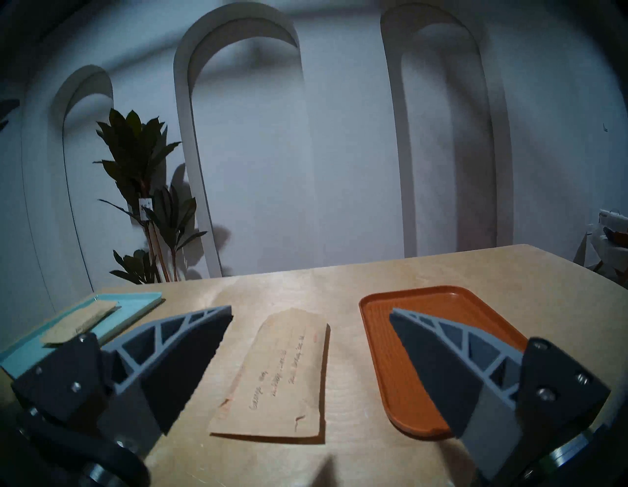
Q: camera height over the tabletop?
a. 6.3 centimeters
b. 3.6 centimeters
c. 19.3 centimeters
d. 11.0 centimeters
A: c
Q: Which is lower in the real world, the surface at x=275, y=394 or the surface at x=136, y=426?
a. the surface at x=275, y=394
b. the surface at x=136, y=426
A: a
